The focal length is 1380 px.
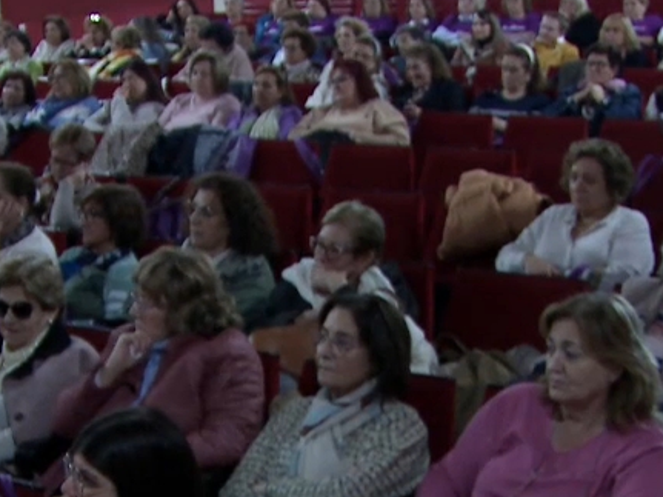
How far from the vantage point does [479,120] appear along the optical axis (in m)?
6.23

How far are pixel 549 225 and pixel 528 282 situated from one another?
2.12 feet

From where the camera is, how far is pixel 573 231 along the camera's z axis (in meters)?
4.36

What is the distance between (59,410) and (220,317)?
448 millimetres

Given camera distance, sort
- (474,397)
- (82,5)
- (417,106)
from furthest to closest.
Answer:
(82,5), (417,106), (474,397)

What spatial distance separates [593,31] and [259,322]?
6557 millimetres

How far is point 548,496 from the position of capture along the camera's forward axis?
2.58 metres

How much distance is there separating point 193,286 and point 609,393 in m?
1.01

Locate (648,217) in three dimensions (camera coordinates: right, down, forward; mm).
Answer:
(1127, -108, 4956)

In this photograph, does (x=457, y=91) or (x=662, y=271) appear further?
(x=457, y=91)

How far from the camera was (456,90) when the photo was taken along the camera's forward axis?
7.00 metres

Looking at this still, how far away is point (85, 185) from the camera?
17.3 feet

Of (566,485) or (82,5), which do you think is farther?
(82,5)

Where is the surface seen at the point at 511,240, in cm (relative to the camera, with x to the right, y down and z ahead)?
(61, -3, 472)

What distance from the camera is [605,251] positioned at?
13.9ft

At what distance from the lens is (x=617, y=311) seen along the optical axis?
262cm

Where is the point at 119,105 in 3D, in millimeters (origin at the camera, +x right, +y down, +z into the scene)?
(-1070, -721, 6953)

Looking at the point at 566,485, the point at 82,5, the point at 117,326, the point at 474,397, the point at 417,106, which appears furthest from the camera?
the point at 82,5

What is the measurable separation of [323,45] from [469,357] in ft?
21.3

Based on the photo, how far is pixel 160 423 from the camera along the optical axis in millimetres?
2164

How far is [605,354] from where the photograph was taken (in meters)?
2.57

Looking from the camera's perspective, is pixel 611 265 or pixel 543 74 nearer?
pixel 611 265

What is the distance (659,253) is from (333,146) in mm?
1535
